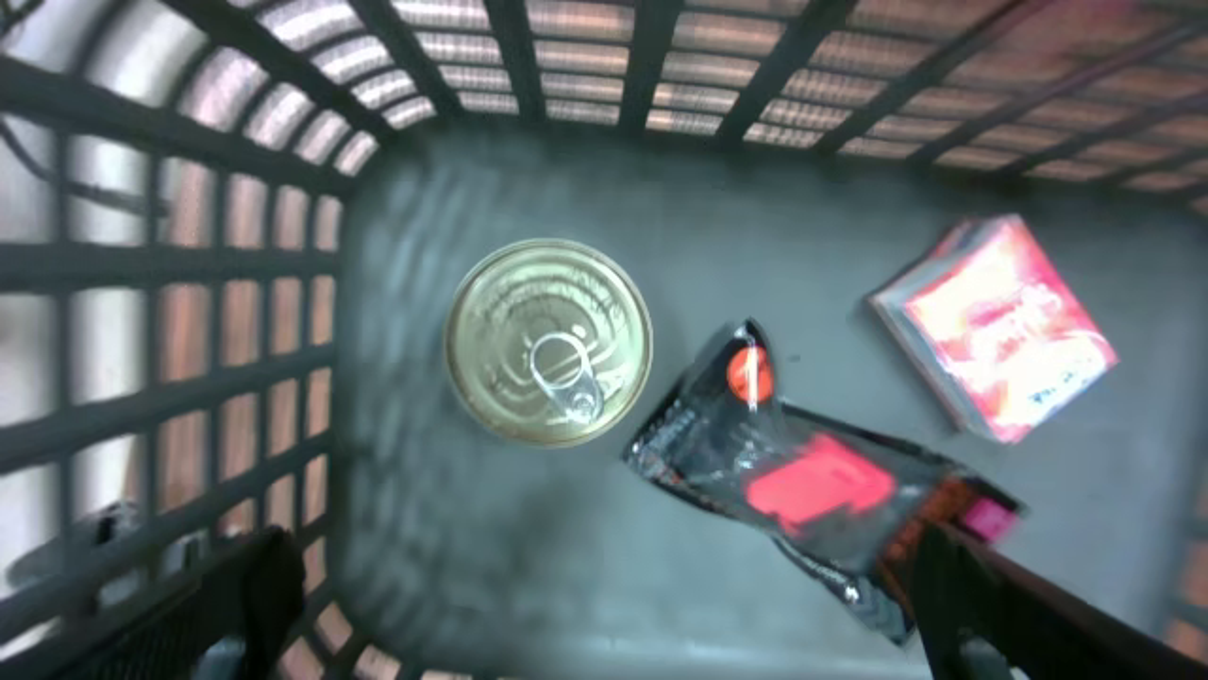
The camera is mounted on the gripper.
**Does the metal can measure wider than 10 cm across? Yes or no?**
No

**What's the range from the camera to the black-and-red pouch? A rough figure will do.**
The depth is 24 cm.

